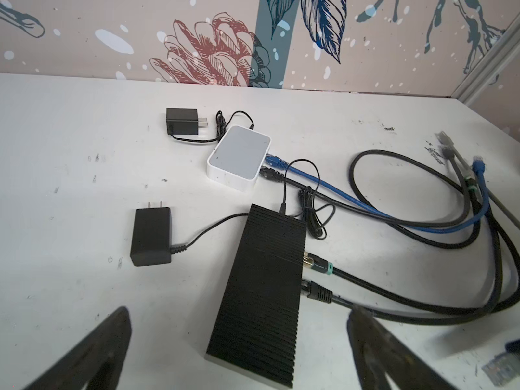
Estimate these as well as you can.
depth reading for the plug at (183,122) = 33.8 centimetres
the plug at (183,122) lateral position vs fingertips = left: 7.8 centimetres
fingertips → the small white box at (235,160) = 22.4 centimetres
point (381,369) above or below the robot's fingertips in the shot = below
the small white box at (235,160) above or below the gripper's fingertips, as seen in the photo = above
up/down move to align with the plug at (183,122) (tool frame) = up: 2.3 centimetres
